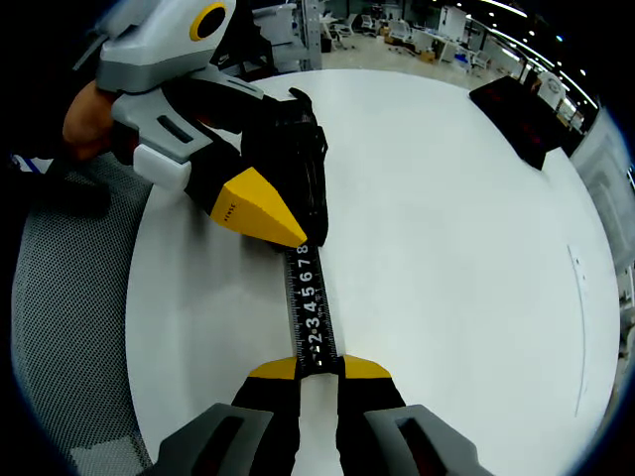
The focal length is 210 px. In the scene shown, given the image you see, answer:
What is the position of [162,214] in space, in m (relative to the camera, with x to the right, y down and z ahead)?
(-0.173, -0.042, 0.180)

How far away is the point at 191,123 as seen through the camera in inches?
3.27

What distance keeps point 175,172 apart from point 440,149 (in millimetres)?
254

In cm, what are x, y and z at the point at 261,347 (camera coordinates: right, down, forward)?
(-4.0, 6.5, 13.0)

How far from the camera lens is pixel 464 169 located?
0.606 ft

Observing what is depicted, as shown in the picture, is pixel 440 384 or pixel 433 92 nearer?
pixel 440 384

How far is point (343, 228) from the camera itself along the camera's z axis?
161 mm

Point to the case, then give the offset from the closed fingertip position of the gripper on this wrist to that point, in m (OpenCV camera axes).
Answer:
(294, 149), offset (-0.018, -0.116, -0.025)

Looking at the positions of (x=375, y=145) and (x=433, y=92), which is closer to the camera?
(x=375, y=145)

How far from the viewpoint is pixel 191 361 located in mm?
125

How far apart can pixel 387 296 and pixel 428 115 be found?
265mm

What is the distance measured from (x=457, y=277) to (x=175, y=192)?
29.4 centimetres

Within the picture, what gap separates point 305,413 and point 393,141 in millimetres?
263

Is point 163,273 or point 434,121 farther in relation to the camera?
point 434,121

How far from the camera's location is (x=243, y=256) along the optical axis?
0.516 ft

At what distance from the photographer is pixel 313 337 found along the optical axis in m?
0.112

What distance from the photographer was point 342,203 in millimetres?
169

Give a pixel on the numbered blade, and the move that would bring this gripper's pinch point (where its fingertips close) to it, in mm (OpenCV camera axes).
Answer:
[309, 311], offset (-10, -28, -8)

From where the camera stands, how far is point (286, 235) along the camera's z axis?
0.340 feet

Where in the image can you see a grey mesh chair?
(69, 297)
